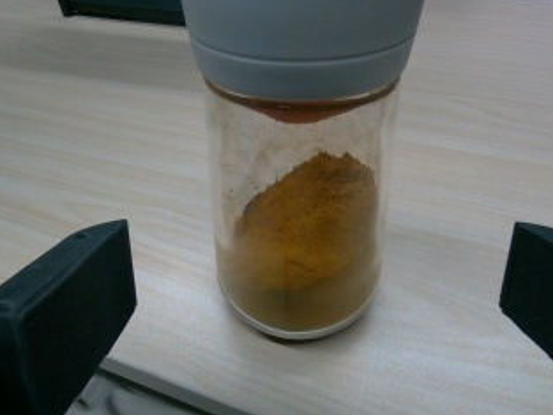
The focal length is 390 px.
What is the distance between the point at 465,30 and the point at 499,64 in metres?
0.092

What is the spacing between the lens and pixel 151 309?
157 mm

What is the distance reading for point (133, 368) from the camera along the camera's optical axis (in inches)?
5.49

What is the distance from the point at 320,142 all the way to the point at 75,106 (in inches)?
10.57

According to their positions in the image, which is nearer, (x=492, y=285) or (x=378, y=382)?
(x=378, y=382)

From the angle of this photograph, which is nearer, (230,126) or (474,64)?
(230,126)

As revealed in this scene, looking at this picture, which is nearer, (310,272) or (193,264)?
(310,272)

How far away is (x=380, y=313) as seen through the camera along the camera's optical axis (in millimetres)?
153

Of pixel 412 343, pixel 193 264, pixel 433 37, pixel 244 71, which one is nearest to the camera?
pixel 244 71

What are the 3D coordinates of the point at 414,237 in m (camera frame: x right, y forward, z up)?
(0.066, 0.183, -0.014)

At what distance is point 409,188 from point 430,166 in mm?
26

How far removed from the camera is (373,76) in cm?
8.2

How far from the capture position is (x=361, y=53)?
0.076 meters

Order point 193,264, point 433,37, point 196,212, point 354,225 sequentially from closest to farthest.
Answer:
1. point 354,225
2. point 193,264
3. point 196,212
4. point 433,37

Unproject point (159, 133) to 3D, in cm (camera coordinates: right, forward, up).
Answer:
(-7.9, 26.2, 5.1)

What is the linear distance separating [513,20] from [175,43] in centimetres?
37.5

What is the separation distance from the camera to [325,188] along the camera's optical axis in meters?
0.103

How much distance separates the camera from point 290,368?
0.449 feet

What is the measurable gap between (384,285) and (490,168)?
4.47 inches

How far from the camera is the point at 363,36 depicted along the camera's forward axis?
74 millimetres

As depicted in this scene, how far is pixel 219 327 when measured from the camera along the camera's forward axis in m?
0.150

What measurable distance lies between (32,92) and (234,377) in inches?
11.91

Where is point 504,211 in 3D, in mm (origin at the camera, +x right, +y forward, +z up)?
(117, 195, -2)
